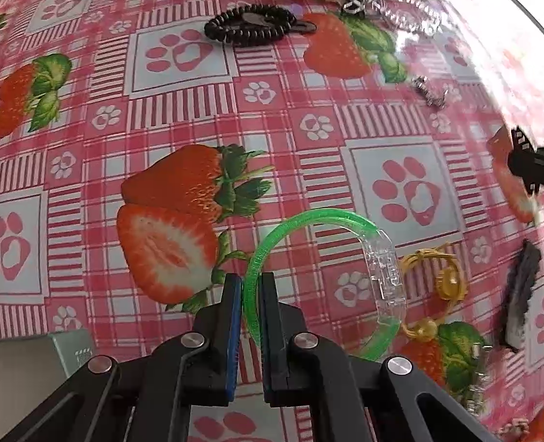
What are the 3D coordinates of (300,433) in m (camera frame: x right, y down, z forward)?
(0.017, 0.113, 0.130)

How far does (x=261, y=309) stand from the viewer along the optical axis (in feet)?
0.328

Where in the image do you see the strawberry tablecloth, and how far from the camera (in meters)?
[170,115], 0.165 meters

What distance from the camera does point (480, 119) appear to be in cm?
19.2

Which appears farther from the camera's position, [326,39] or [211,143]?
[326,39]

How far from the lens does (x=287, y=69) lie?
0.180 metres

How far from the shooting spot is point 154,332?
136 mm

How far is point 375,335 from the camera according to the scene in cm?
13.4

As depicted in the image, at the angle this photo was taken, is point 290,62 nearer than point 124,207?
No

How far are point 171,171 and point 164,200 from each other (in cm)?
1.7

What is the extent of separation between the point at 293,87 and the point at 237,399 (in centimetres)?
18.4

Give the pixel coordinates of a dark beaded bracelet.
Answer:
(247, 24)

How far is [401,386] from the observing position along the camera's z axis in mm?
62

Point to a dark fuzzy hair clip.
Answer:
(519, 295)

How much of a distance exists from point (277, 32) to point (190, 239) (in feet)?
0.497

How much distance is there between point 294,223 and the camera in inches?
5.45

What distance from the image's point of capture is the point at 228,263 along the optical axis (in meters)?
0.148

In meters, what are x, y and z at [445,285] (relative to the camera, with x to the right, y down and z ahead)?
(0.101, 0.038, 0.151)

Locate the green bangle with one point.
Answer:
(324, 275)

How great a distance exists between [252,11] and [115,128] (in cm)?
13.0

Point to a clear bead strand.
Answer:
(407, 11)
